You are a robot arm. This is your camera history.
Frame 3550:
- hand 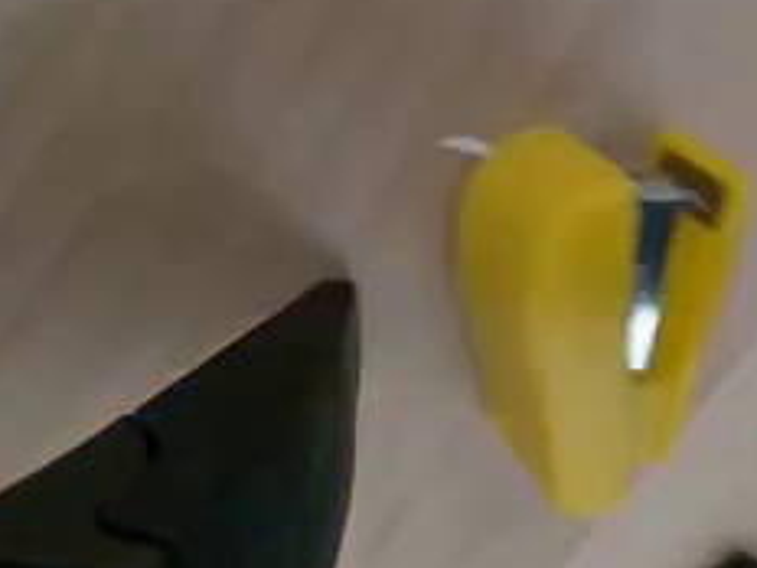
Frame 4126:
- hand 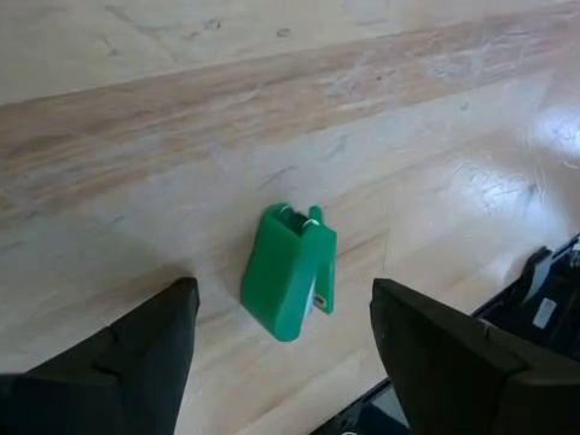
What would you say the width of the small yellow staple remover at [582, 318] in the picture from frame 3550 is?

About 1.0 in.

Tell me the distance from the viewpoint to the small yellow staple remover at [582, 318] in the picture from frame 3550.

Somewhere near 4.0 in.

